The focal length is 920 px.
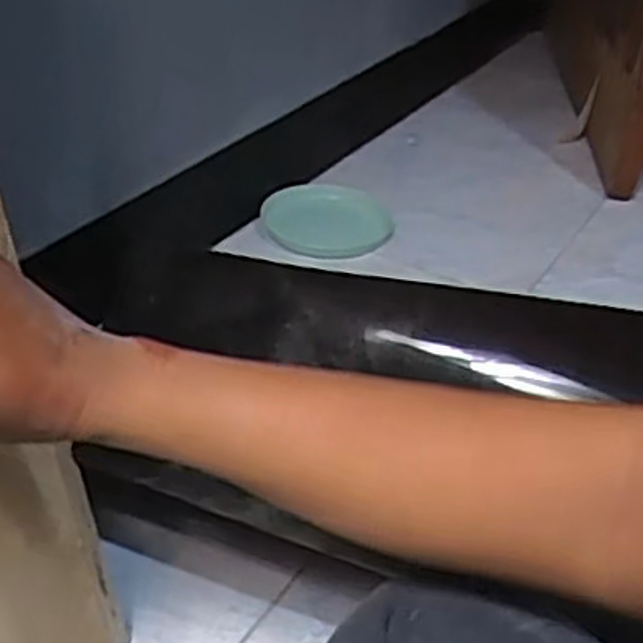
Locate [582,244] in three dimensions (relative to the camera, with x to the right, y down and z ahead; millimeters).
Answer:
(383, -113, 1364)

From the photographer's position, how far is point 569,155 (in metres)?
1.671

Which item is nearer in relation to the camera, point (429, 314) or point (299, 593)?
point (299, 593)

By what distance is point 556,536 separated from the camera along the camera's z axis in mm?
408

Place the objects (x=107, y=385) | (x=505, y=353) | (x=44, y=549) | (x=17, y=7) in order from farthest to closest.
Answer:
(x=17, y=7) > (x=505, y=353) > (x=44, y=549) > (x=107, y=385)

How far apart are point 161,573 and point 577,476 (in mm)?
473

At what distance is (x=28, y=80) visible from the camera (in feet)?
4.709

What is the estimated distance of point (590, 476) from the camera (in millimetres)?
406

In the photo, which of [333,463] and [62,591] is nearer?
[333,463]

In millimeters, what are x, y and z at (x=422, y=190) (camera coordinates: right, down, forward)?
(159, -205, 1452)

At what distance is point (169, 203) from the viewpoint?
113.5cm

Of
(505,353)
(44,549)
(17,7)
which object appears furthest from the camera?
(17,7)

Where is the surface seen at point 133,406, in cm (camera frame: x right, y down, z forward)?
(-8.8, 4.0, 42.9)

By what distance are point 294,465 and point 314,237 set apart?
33.48 inches

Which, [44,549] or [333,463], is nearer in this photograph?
[333,463]

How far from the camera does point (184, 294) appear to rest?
1053mm

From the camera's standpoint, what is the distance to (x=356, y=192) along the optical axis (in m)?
1.426

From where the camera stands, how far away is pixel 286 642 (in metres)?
0.730

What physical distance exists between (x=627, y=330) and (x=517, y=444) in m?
0.537

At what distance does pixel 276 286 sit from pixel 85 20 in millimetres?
485

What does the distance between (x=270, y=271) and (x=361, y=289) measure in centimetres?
10.9

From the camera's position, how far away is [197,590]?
771mm

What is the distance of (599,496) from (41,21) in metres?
1.063
